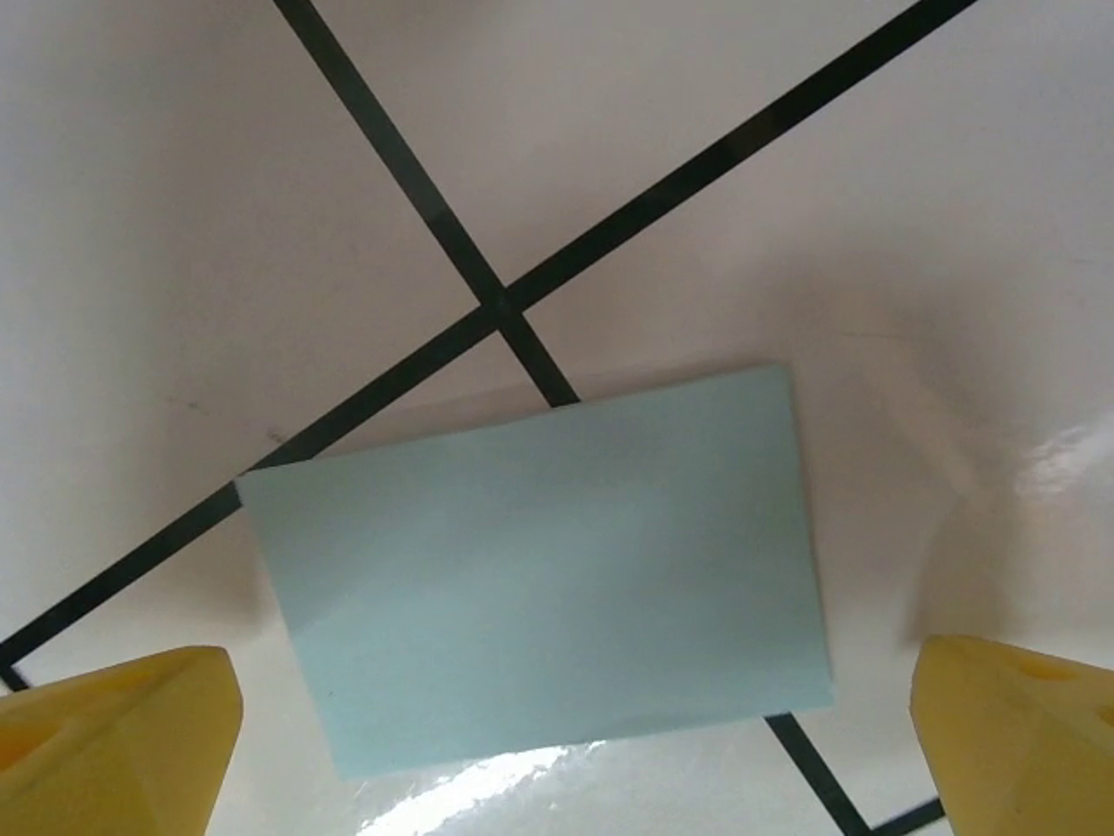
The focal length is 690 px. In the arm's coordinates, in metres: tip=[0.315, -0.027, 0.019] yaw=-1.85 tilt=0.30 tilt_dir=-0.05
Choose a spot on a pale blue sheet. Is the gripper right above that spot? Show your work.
Pale blue sheet: at (578, 573)
Spot straight below the gripper: (575, 644)
Error right in the picture ≈ 0.000 m
Error up in the picture ≈ 0.011 m
Picture right, in the arm's axes = (cos(yaw), sin(yaw)) = (cos(-1.85), sin(-1.85)) = (-0.276, -0.961)
Picture up, in the arm's axes = (-sin(yaw), cos(yaw)) = (0.961, -0.276)
Move = error right × picture right + error up × picture up = 0.000 × (-0.276, -0.961) + 0.011 × (0.961, -0.276) = (0.011, -0.003) m
Target = tip + move = (0.315, -0.027) + (0.011, -0.003) = (0.326, -0.030) m
Distance to move = √(0.011² + (-0.003)²) = 0.011 m
Lined up (within 0.02 m)? 0.011 < 0.02, so yes
